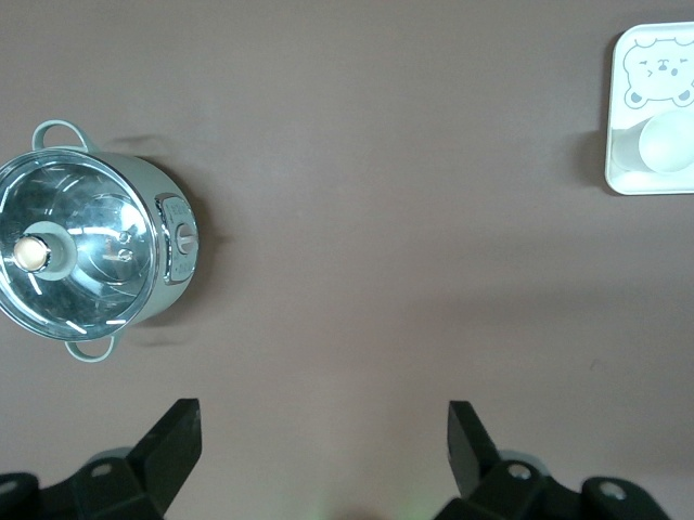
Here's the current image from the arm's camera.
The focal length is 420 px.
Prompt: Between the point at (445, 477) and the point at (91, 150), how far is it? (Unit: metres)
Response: In the real scene, the point at (91, 150) and the point at (445, 477) are separated by 0.70 metres, point to point.

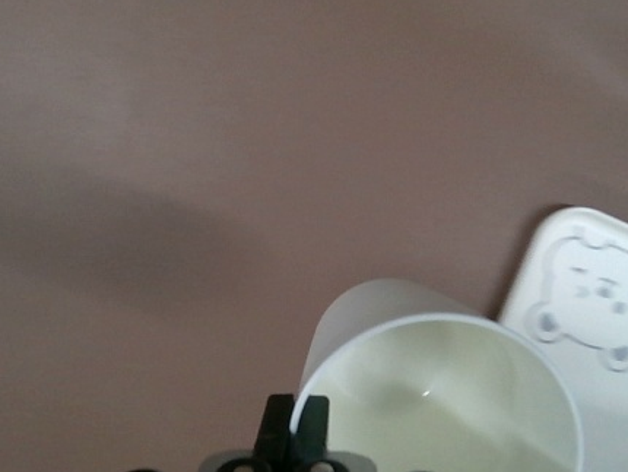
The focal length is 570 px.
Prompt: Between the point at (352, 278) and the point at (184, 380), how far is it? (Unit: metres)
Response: In the real scene, the point at (184, 380) and the point at (352, 278) are separated by 0.14 metres, point to point.

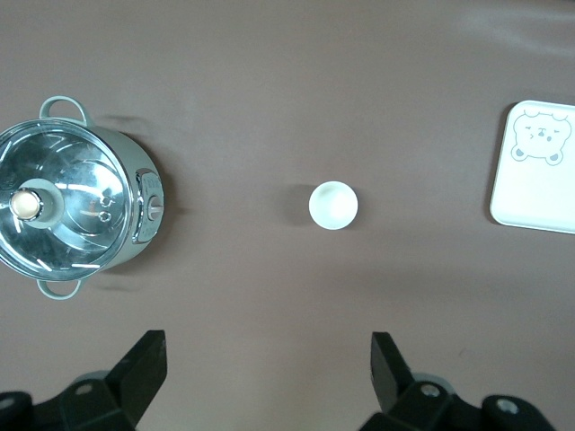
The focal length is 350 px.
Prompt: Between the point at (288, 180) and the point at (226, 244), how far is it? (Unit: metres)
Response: In the real scene, the point at (226, 244) and the point at (288, 180) are separated by 0.17 metres, point to point.

